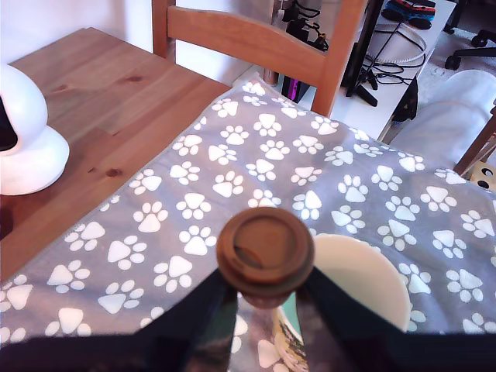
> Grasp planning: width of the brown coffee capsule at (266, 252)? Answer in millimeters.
Close to 27 millimeters.
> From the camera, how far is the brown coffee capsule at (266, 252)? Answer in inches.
About 3.8 inches from the camera.
